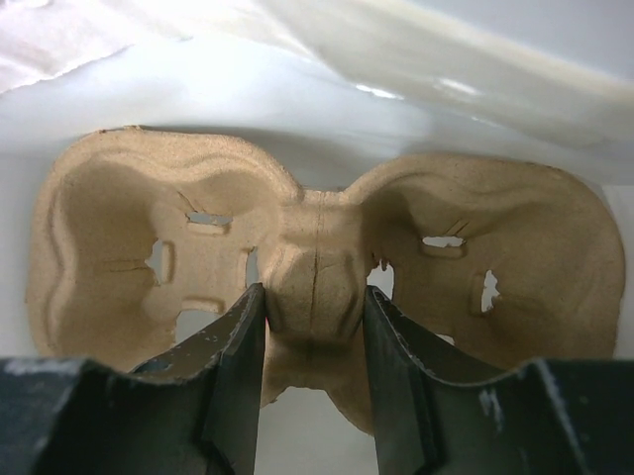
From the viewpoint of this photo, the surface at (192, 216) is 17 centimeters away.
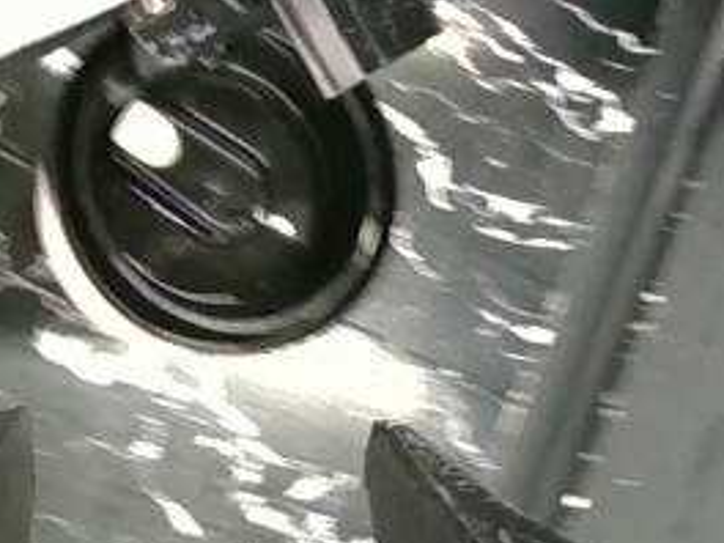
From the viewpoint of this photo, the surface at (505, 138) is 48 centimeters away.
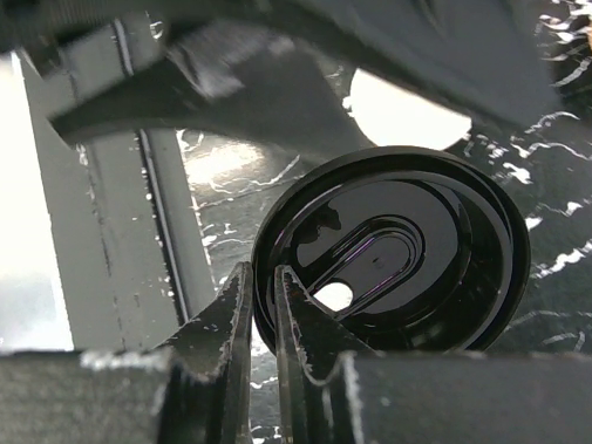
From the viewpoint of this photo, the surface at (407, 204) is 15 centimeters away.
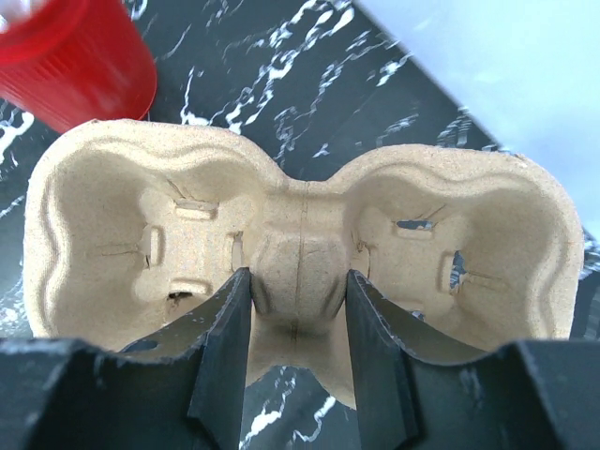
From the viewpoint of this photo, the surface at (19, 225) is 30 centimeters away.
